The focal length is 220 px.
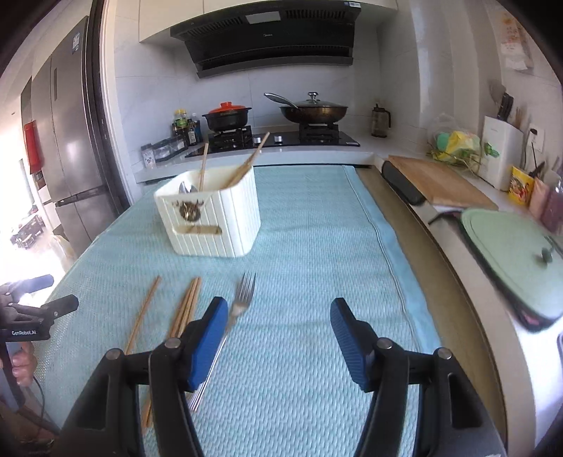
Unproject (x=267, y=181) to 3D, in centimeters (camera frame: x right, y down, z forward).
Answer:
(-3.2, -18.5, 63.6)

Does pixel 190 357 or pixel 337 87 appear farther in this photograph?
pixel 337 87

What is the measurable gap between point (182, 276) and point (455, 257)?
0.448 metres

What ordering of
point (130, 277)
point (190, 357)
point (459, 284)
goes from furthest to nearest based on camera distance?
1. point (130, 277)
2. point (459, 284)
3. point (190, 357)

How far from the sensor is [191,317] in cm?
26.3

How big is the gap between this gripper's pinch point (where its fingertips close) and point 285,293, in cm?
16.8

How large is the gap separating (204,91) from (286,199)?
3.570 feet

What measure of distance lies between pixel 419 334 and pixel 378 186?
472mm

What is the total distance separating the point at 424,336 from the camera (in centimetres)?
20.6

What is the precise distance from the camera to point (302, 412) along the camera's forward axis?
0.162 meters

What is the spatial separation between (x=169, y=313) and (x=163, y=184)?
0.666m

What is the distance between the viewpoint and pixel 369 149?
706mm

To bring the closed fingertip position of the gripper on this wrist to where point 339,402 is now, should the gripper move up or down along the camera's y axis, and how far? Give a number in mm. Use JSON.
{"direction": "down", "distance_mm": 122}

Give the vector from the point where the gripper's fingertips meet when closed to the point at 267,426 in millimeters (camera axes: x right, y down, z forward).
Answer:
(-11, 139, 22)

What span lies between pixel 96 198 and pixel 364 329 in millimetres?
1288

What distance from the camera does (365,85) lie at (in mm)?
930

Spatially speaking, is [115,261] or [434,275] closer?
[434,275]

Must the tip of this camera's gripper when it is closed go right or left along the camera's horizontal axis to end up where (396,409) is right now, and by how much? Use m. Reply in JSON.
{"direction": "right", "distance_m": 0.033}

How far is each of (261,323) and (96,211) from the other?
1.210 meters

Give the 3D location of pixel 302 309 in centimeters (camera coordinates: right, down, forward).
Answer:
(3.1, 8.6, 27.0)

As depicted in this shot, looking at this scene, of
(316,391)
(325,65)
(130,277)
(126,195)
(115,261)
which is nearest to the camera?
(316,391)

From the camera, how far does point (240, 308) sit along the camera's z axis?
0.904 feet

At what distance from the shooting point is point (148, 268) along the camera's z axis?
0.358m

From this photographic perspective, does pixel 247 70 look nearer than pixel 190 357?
No

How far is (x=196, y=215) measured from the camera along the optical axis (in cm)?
31.6

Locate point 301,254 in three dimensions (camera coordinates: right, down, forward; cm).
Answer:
(3.8, 1.9, 35.8)

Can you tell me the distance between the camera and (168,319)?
26.2 centimetres
